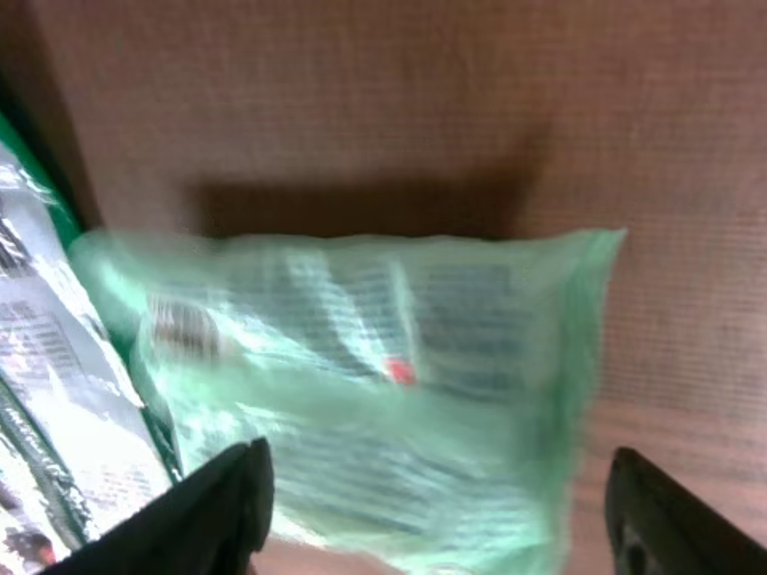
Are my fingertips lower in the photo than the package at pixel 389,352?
Yes.
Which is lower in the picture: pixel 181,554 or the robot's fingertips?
Pixel 181,554.
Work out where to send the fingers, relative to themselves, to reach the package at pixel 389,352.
0.8 centimetres to the left, 0.7 centimetres up, 3.1 centimetres forward.
